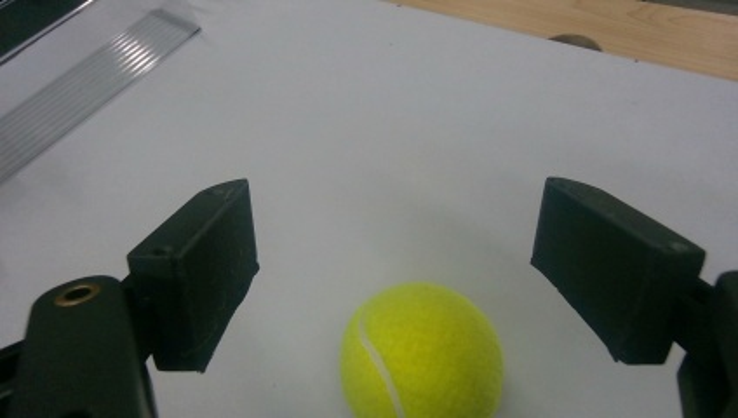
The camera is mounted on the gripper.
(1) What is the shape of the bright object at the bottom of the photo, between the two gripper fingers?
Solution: Round, like a sphere
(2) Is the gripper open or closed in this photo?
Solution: Open
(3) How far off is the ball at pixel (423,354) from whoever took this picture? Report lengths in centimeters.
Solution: 13.1
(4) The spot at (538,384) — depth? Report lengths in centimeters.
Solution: 17.4
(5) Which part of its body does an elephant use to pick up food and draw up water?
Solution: An elephant uses its trunk to pick up food and draw up water.
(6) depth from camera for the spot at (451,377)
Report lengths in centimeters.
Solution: 13.0
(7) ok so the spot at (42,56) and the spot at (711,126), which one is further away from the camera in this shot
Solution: spot at (42,56)
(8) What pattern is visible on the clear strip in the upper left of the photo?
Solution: The clear strip has parallel ridges or lines running along its length.
